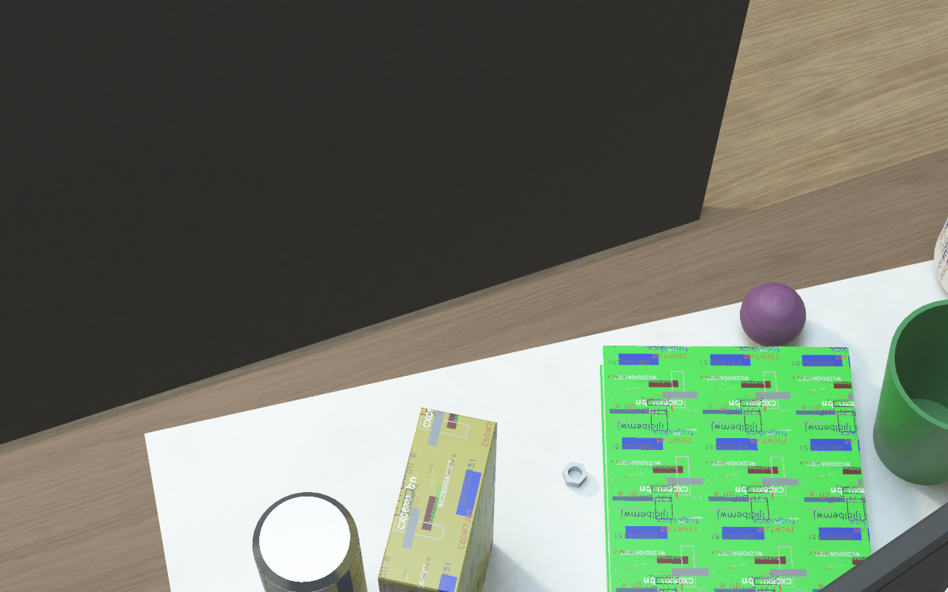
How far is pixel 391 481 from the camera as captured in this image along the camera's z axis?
1001 mm

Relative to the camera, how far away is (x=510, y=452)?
3.313 ft

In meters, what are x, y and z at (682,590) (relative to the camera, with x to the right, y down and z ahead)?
(0.116, 0.164, 0.941)

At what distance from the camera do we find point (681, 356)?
101.0 cm

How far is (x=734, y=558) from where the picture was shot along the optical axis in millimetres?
950

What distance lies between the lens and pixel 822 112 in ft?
6.40

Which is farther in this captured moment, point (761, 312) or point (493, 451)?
point (761, 312)

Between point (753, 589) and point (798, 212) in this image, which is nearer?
point (753, 589)

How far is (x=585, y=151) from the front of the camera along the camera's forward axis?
1666 mm

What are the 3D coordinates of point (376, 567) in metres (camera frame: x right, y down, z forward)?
(-0.056, 0.156, 0.975)

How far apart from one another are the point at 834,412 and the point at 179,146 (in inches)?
25.86

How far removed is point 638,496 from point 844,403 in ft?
0.45

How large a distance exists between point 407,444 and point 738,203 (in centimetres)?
95.9

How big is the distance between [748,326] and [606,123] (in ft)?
2.10

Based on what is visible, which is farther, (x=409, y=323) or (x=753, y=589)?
(x=409, y=323)

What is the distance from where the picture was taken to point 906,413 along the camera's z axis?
3.032 feet

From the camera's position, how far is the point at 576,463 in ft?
3.28

